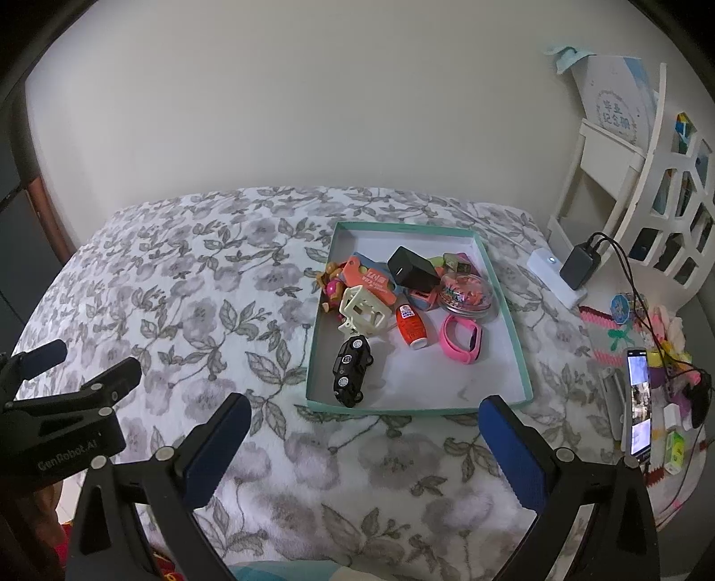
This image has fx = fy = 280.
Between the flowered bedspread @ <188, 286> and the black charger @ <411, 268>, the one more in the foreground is the black charger.
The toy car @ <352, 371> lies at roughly 255 mm from the camera.
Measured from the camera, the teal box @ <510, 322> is 296 mm away.
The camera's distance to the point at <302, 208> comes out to 497 mm.
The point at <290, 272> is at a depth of 383 mm.
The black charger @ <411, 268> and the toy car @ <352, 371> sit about 124 mm from each other.
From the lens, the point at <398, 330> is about 318 mm away.
